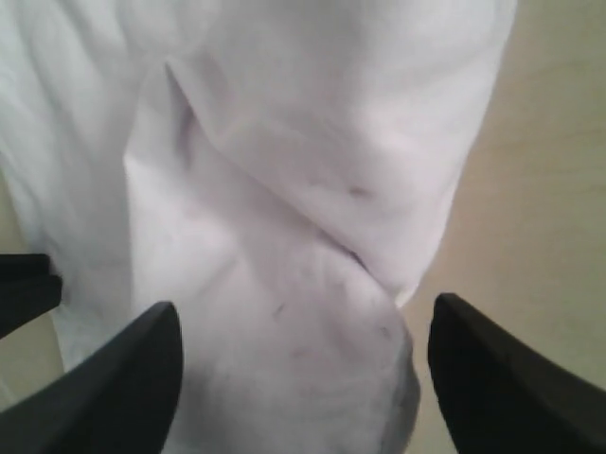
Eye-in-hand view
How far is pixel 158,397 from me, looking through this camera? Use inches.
4.1 inches
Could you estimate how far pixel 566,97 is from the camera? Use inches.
4.6 inches
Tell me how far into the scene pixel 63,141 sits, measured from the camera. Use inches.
9.1 inches
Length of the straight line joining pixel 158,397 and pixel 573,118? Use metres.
0.120 metres
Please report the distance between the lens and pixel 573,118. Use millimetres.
118 millimetres
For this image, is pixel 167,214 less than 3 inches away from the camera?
No
